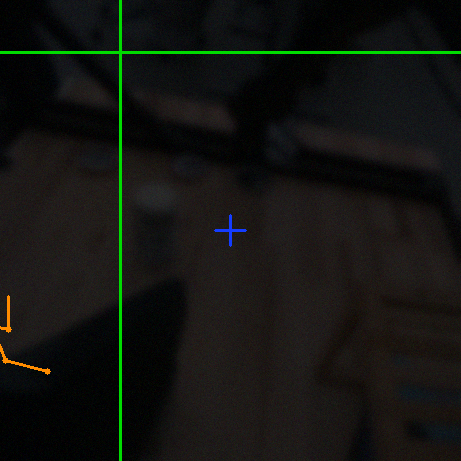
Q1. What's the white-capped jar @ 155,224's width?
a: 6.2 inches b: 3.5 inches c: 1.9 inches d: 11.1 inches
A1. c

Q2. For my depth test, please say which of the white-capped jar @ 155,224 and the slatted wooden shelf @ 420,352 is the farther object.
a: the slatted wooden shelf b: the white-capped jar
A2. b

